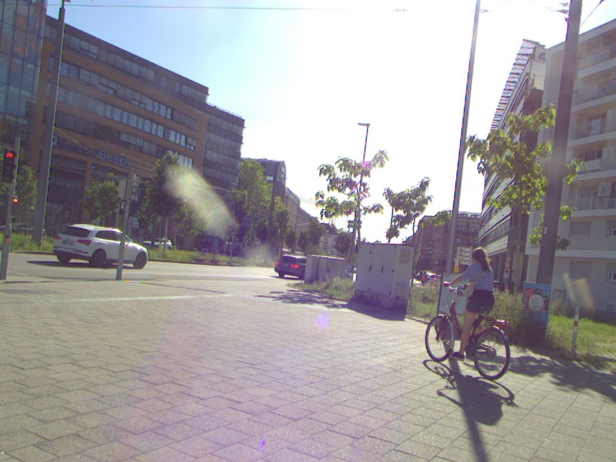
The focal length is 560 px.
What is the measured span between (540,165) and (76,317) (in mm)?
11173

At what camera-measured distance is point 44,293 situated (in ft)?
40.7

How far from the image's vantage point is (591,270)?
140ft

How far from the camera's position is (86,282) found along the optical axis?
54.4ft

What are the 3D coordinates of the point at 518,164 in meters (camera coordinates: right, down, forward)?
(5.50, -1.67, 14.71)

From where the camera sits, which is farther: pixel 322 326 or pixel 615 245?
pixel 615 245

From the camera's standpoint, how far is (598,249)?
41.6m

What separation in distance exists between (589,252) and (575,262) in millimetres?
2294

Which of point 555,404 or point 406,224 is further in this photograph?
point 406,224

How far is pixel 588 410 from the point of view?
6027mm

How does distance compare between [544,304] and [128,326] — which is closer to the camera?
[128,326]

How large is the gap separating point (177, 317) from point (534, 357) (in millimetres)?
6408

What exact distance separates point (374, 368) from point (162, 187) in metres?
30.3

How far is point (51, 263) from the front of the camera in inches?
892

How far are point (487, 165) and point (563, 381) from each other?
8257 mm

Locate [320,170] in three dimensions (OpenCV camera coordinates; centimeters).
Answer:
(54, -243, 2401)

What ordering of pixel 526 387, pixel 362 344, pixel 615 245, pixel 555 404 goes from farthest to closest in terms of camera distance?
1. pixel 615 245
2. pixel 362 344
3. pixel 526 387
4. pixel 555 404

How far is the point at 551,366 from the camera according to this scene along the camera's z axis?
867 centimetres

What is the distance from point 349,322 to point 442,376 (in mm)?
5304

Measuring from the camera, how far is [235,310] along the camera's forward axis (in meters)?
12.4

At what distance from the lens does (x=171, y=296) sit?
1437 centimetres

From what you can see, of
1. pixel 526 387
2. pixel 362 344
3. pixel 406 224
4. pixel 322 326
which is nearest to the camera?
pixel 526 387

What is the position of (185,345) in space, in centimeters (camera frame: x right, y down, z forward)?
(-164, 149, 754)
